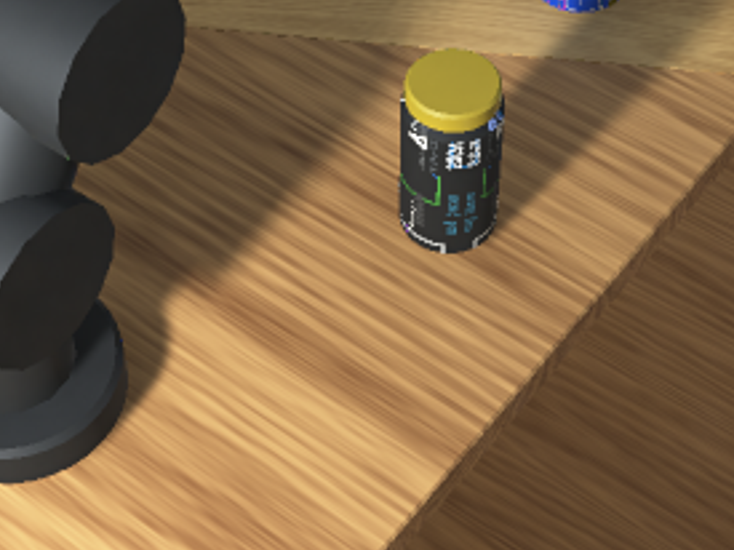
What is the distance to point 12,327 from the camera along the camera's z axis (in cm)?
91.3

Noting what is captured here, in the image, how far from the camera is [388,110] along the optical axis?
3.930 ft

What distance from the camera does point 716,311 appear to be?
207.5 centimetres

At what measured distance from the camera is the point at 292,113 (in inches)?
47.14

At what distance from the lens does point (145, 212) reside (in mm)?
1147

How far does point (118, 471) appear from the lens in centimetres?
103.2

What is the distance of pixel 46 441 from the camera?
1.004m
